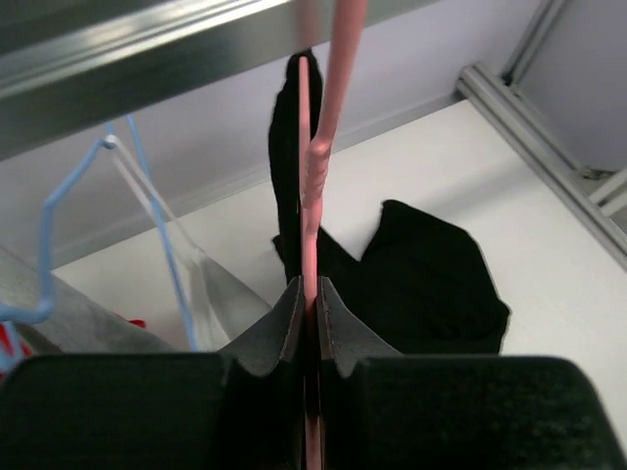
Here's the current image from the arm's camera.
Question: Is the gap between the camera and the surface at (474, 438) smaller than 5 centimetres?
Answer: Yep

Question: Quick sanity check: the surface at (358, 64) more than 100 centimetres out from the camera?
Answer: Nope

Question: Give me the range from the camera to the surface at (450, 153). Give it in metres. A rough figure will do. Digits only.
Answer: 0.62

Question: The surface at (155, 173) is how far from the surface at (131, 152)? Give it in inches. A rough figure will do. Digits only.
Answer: 2

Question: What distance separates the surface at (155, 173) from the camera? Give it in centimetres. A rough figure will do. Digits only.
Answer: 54

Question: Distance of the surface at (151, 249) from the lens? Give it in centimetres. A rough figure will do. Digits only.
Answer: 56

